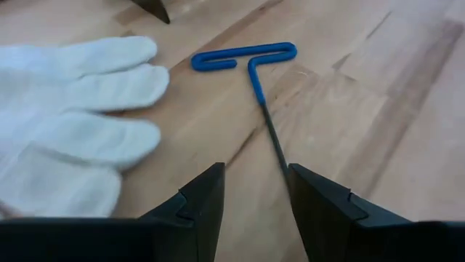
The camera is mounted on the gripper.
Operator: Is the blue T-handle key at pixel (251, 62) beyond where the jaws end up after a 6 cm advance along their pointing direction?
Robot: yes
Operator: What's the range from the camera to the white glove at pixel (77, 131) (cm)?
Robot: 12.9 cm
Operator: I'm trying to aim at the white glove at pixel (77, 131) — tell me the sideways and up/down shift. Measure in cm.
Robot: left by 9.7 cm, up by 1.3 cm
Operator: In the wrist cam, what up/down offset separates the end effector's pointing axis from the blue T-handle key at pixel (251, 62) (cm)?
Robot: up by 4.6 cm
